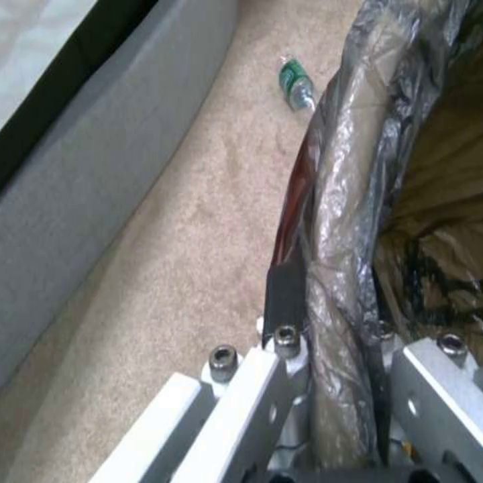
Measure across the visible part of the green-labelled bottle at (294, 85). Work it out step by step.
Physical span ≈ 7.3 cm
Opposite edges: (281, 91), (311, 80)
Span in pixels = √((311 − 281)² + (91 − 80)²) = 32 px
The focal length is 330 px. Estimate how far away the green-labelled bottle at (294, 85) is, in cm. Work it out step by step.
Depth = focal length × physical span / span in pixels = 330 × 7.3 / 32 = 75.3 cm
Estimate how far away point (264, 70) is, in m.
0.861
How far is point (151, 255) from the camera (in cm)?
60.0
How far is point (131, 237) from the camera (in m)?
0.618
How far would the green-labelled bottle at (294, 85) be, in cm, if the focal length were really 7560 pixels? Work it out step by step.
Depth = focal length × physical span / span in pixels = 7560 × 7.3 / 32 = 1724.6 cm
